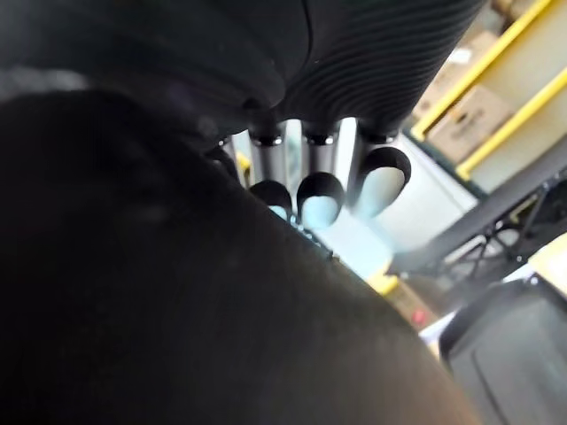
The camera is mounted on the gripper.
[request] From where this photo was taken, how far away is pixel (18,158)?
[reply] Approximately 0.041 meters.
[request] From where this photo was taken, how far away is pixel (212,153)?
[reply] Approximately 0.091 meters.
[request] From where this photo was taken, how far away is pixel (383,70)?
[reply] Approximately 0.065 meters.
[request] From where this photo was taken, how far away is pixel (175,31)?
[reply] Approximately 0.044 meters.
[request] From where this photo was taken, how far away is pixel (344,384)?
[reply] Approximately 0.048 meters.
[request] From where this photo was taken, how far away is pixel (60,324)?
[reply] Approximately 0.036 meters.
